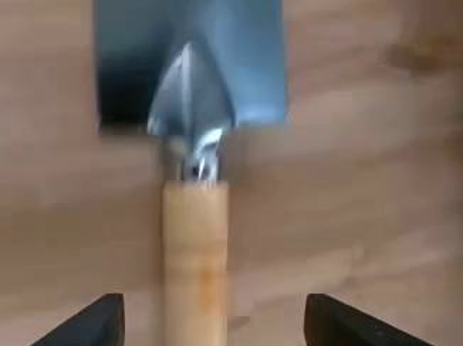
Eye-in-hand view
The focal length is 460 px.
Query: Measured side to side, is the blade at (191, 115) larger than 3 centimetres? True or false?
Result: false
